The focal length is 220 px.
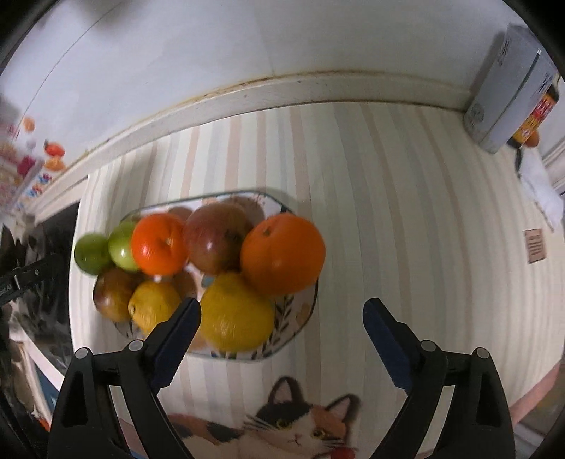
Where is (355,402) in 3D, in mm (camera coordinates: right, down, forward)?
(75, 165, 167)

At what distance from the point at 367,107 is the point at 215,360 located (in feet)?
1.181

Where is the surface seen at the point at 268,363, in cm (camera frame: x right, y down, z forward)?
(-1.3, 12.2, 19.2)

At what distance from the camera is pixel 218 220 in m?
0.160

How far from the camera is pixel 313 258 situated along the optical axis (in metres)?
0.142

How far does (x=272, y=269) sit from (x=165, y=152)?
26.6 cm

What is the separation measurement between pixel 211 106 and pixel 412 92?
282mm

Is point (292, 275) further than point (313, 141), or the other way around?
point (313, 141)

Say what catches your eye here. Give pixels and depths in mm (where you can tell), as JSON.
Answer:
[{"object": "yellow lemon", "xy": [235, 313], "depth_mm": 142}, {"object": "red apple", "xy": [215, 236], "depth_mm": 158}, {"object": "grey tin", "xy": [508, 88]}, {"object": "patterned bowl", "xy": [304, 317], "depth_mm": 170}, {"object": "big orange", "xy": [282, 254], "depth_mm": 138}]

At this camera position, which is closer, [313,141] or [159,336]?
[159,336]

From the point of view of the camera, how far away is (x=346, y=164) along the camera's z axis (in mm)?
224

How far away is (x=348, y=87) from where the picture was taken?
222 millimetres

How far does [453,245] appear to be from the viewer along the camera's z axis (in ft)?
0.603

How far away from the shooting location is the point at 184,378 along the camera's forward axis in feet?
0.655

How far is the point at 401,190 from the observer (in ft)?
0.680

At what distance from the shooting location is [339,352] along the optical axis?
0.601 feet

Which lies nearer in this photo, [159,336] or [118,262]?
[159,336]

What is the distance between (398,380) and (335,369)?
0.135 m
